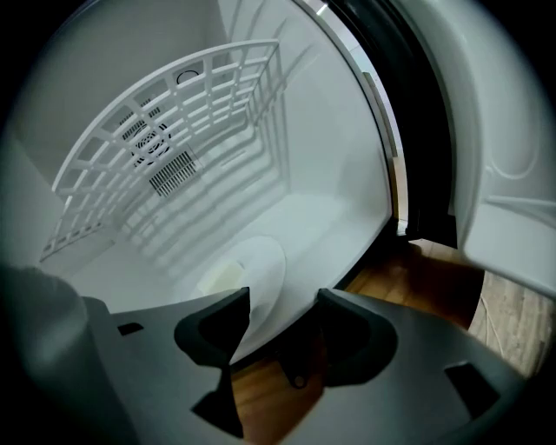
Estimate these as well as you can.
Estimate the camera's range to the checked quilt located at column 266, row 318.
no checked quilt in this image
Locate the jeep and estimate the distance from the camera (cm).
no jeep in view
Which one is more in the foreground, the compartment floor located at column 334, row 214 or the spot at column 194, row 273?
the compartment floor located at column 334, row 214
